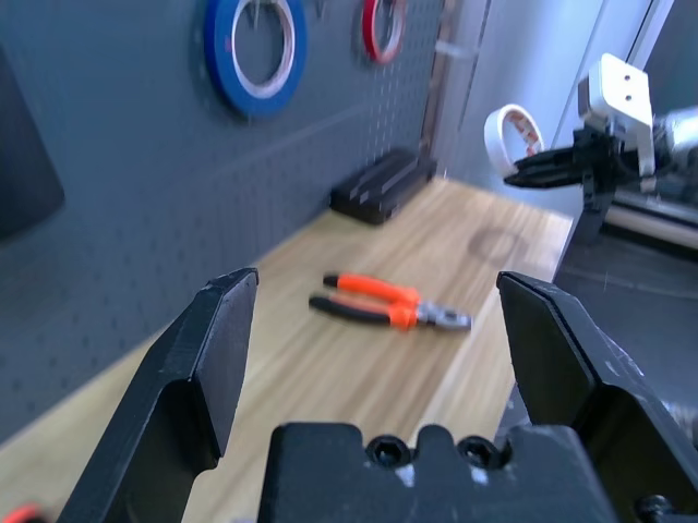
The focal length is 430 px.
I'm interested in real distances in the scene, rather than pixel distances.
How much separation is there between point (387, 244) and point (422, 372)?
194 mm

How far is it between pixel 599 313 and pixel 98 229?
4.643 ft

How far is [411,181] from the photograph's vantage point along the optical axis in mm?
607

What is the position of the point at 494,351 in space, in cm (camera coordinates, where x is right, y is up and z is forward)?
(13.6, -8.4, 39.0)

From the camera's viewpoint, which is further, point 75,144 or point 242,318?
point 75,144

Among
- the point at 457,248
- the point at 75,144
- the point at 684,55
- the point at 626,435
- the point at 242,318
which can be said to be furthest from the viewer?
the point at 684,55

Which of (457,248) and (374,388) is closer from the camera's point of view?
(374,388)

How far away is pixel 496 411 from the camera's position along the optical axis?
1.107 feet

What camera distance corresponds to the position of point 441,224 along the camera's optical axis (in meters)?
0.570

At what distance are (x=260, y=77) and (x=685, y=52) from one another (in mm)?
1239

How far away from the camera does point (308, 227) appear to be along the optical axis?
1.769 feet

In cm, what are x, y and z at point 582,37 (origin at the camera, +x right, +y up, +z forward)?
(46.5, 43.6, 82.9)

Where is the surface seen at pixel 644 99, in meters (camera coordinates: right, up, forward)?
(0.226, 0.121, 0.320)

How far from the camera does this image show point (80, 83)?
0.256 metres

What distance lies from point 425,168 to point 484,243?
166mm

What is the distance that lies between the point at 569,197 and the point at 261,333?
0.825 metres

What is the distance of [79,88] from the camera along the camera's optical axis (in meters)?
0.257

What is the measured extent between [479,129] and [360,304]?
726 mm

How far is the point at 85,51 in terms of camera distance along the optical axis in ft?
0.829

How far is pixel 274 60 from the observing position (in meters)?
0.388

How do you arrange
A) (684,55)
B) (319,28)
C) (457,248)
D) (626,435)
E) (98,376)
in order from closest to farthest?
(626,435)
(98,376)
(319,28)
(457,248)
(684,55)

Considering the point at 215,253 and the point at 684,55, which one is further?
the point at 684,55

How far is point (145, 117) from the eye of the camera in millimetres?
300
